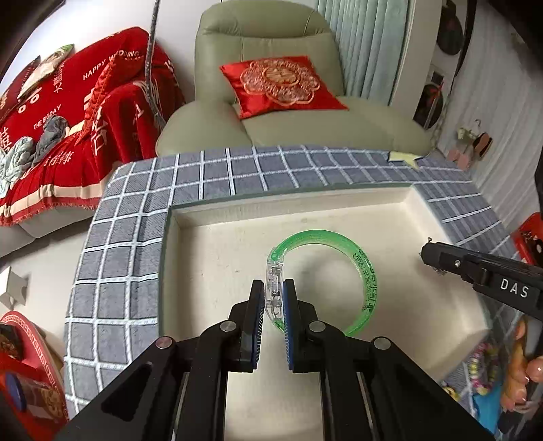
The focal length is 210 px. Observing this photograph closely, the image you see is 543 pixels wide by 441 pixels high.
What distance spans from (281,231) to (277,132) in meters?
0.451

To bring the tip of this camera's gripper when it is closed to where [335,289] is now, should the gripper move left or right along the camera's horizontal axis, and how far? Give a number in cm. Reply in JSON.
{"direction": "right", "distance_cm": 5.3}

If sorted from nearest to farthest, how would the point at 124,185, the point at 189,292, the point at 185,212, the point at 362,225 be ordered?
1. the point at 189,292
2. the point at 185,212
3. the point at 362,225
4. the point at 124,185

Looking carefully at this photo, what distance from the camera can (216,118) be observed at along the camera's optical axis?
528 millimetres

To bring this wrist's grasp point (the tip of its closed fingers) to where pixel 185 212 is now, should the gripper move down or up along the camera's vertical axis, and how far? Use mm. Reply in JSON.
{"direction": "up", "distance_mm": 53}

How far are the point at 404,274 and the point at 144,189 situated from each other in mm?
332

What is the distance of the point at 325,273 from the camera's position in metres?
0.181

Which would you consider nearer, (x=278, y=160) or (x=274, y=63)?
(x=278, y=160)

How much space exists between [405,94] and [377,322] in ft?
4.179

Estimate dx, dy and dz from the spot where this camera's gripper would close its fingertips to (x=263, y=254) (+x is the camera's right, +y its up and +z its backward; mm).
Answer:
(-9, 14, -59)

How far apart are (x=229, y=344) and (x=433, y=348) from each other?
7.66 inches

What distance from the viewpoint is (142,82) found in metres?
0.529

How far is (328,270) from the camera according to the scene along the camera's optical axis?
0.183m

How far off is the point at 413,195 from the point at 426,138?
2.113 feet

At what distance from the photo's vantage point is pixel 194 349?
0.228ft

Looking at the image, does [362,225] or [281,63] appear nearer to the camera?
[362,225]

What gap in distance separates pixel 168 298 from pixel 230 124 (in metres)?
0.533

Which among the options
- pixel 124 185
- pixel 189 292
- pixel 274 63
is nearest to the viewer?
pixel 189 292

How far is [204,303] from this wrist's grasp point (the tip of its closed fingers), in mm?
68

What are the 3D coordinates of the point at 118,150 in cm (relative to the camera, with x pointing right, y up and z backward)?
(-52.7, 27.7, -52.8)

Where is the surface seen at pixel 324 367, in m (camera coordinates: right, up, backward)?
(0.017, -0.047, -0.060)

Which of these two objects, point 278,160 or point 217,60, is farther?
point 217,60

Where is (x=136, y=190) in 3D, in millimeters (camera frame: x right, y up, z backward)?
(-188, 57, -239)

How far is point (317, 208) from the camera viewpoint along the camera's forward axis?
223 mm

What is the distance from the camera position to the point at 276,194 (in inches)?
7.91

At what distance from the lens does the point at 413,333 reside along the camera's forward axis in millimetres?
145

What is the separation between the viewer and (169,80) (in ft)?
2.738
